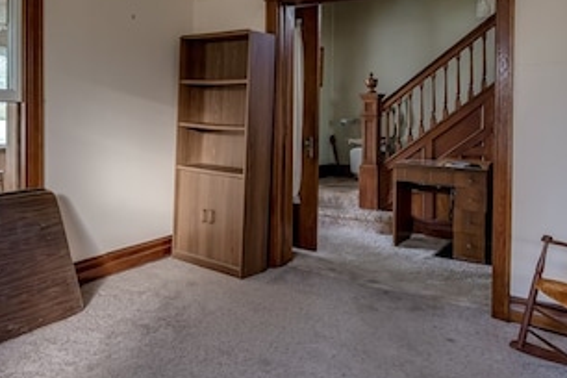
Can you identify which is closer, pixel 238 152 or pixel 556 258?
pixel 556 258

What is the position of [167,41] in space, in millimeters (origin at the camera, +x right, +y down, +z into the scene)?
(-953, -1202, 4139)

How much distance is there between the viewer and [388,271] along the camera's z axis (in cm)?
436

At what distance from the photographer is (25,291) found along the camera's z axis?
113 inches

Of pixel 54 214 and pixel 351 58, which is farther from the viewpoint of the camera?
pixel 351 58

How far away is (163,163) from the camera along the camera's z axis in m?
4.25

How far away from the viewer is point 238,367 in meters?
2.67

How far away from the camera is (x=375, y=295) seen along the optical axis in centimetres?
377

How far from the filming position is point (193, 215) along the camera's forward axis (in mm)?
4232

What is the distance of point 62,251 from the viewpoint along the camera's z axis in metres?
3.13

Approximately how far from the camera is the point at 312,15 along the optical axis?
14.9 feet

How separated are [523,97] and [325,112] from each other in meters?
4.59

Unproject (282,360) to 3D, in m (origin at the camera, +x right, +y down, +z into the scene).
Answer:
(-0.03, 0.82, 2.78)

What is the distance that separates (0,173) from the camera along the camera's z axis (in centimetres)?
329

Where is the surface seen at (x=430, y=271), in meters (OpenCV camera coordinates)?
(1.10, 0.60, 4.43)

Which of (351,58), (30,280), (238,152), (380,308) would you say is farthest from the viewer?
(351,58)

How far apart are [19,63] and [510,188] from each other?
122 inches

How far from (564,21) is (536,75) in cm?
33

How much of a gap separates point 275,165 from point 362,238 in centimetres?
150

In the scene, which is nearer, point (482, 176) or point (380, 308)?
point (380, 308)

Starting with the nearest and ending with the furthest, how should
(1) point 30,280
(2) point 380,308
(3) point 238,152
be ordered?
(1) point 30,280, (2) point 380,308, (3) point 238,152

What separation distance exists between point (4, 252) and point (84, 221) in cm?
82

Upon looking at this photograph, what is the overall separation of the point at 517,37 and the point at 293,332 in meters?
2.16
